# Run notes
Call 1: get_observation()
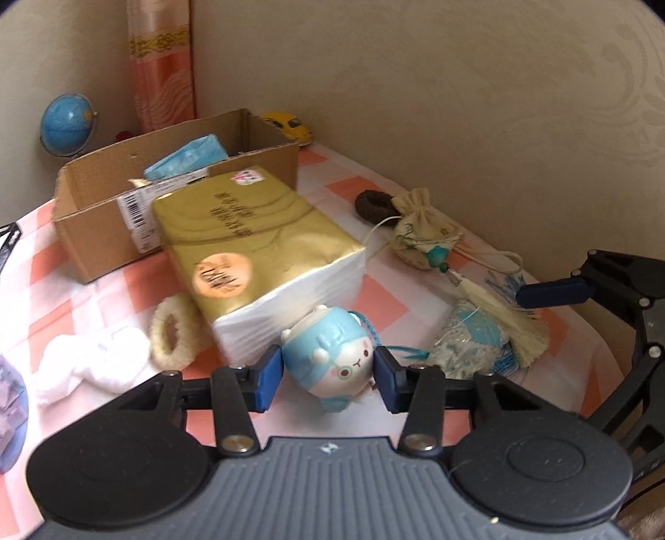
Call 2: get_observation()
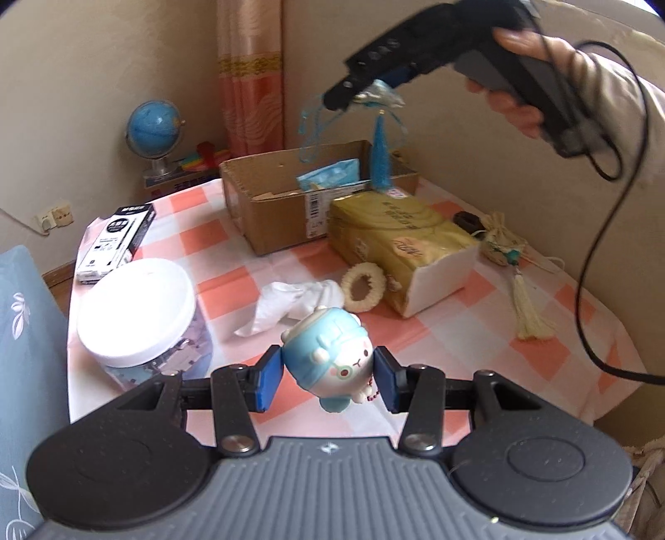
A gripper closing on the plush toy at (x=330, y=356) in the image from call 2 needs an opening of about 4.3 centimeters.
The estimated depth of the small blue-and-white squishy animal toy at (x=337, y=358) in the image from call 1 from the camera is 14.0 centimeters.
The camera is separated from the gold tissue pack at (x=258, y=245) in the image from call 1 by 16.5 centimeters.
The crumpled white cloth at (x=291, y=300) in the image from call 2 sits 25.2 centimeters from the camera.
